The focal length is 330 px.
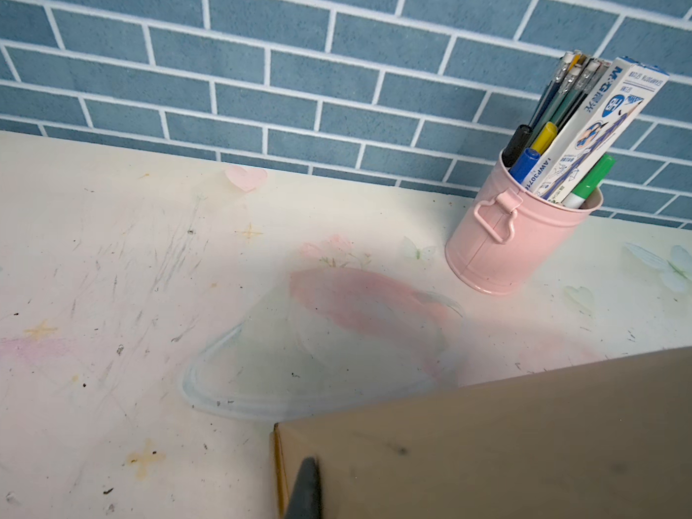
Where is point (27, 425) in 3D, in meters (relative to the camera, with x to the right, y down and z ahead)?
(-0.224, 0.108, 0.210)

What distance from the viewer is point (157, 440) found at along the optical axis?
22.2cm

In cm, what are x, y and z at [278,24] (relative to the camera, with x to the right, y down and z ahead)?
(-7.2, -22.5, 35.2)

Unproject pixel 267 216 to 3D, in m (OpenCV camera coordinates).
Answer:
(-0.096, -0.045, 0.390)

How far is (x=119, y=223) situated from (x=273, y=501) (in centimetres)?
29.7

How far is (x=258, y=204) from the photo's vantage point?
0.400m

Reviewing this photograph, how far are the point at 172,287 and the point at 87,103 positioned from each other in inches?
10.57

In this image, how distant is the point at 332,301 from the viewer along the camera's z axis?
1.096ft

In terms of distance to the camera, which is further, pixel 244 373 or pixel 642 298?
pixel 642 298

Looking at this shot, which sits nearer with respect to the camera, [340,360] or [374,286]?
[340,360]

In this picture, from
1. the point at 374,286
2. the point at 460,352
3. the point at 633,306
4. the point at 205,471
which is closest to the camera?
the point at 205,471

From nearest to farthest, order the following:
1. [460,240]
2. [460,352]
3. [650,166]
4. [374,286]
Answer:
[460,352]
[374,286]
[460,240]
[650,166]

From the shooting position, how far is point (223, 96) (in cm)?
39.8

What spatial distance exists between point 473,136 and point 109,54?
438 mm

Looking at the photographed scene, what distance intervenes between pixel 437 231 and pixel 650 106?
281mm

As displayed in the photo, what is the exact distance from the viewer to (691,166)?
1.650 ft

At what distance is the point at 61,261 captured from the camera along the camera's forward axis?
296mm

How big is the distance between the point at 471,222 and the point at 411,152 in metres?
0.145

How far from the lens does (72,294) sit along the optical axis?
27.8 centimetres

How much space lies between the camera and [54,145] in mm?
392

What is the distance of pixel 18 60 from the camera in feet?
1.171

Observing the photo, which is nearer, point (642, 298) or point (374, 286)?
point (374, 286)

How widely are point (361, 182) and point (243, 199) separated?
0.165 metres
